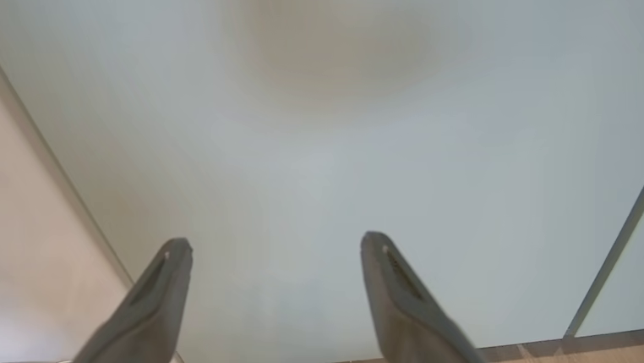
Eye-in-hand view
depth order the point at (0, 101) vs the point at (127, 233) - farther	point at (127, 233)
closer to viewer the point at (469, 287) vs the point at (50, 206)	point at (50, 206)
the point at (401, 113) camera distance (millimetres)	258
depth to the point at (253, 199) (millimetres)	290
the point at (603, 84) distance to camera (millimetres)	264
